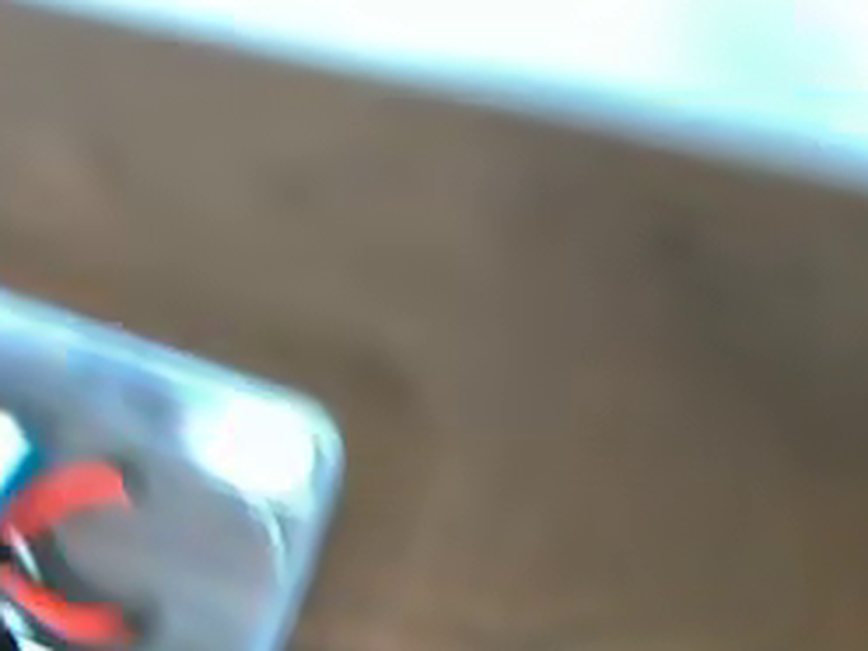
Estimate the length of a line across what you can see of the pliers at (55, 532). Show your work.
Actual span ≈ 8.0 cm
Endpoints: (52, 471), (61, 639)
Apparent span = √((61 - 52)² + (639 - 471)²) = 168 px
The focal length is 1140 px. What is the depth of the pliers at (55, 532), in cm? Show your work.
Depth = focal length · actual span / apparent span = 1140 · 8.0 / 168 = 54.3 cm
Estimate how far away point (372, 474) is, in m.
0.58
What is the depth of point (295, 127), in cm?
68.2
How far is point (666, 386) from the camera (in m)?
0.64
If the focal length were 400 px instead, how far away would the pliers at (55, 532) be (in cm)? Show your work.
Depth = focal length · actual span / apparent span = 400 · 8.0 / 168 = 19.0 cm
